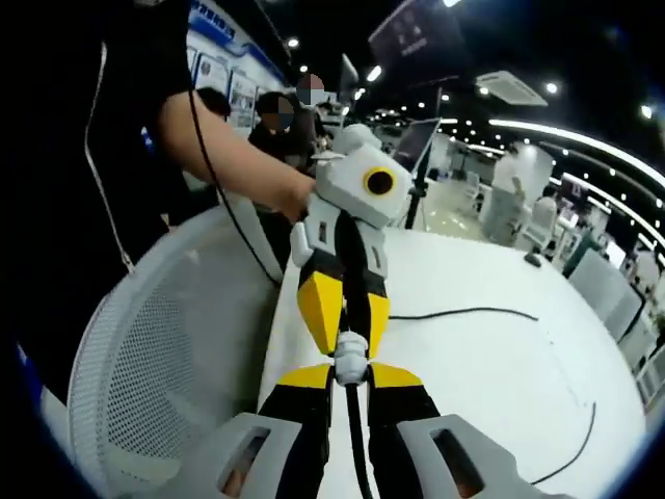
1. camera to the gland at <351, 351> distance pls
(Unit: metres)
0.112
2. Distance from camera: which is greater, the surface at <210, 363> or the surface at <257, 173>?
surface at <257, 173>
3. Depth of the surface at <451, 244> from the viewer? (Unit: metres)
0.677
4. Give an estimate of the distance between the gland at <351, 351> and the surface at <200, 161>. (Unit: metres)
0.293
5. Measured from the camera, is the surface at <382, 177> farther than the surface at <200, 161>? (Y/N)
N
